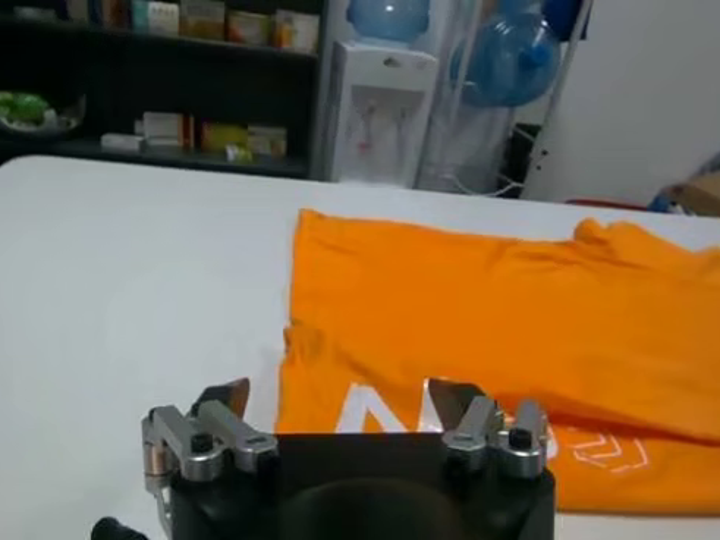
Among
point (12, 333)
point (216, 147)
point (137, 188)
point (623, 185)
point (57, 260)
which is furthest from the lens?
point (623, 185)

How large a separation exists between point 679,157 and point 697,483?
2350 mm

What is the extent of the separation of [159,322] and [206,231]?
14.6cm

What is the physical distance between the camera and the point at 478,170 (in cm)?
210.2

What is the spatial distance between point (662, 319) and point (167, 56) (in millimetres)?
1762

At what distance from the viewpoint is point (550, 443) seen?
289mm

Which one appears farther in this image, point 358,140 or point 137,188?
point 358,140

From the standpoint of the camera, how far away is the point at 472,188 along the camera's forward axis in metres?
2.121

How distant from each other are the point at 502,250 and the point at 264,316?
0.903 ft

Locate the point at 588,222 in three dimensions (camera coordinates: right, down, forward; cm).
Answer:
(26.0, -5.4, 57.3)

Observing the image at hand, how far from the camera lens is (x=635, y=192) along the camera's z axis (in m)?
2.266

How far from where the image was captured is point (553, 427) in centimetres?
30.3

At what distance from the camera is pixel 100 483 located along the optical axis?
22.2 cm

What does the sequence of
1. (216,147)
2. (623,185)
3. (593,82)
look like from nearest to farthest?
(216,147)
(593,82)
(623,185)

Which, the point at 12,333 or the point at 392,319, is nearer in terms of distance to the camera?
the point at 12,333

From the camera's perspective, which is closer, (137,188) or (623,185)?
(137,188)

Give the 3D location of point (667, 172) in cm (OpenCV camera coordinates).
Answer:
(135.8, -43.1, 223.9)

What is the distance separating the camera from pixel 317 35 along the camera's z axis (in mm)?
1522

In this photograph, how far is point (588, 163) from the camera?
2.163 metres

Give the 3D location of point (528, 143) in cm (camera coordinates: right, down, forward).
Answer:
(63.0, -47.7, 186.9)

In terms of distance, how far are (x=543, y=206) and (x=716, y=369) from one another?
32.3 cm

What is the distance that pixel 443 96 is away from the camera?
1.885 meters

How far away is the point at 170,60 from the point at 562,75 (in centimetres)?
133.6
